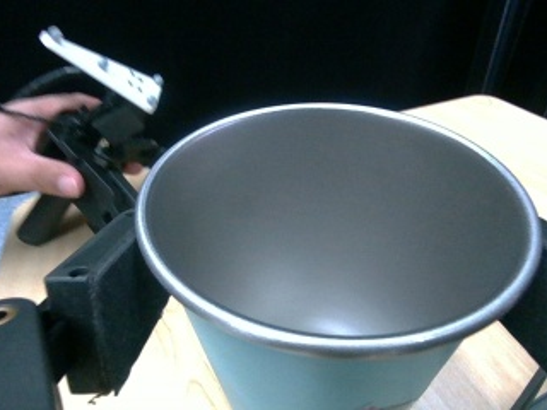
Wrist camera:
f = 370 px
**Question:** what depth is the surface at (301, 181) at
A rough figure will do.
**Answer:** 13 centimetres

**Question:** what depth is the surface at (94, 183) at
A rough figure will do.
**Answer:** 26 centimetres

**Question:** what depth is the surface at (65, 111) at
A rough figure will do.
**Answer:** 27 centimetres

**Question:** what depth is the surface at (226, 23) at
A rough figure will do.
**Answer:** 87 centimetres

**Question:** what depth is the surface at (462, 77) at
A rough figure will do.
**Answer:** 141 centimetres

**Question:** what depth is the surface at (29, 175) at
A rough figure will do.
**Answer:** 25 centimetres

